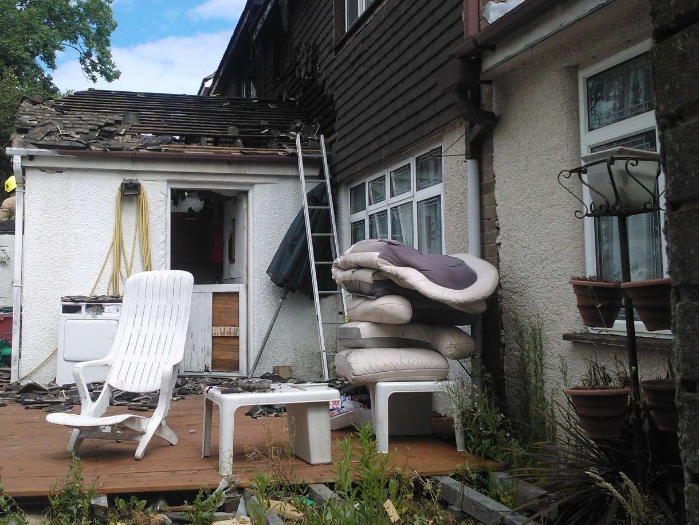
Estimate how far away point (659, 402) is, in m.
2.60
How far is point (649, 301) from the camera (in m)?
2.69
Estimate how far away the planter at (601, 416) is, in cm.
290.8
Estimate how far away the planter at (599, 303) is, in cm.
315.0
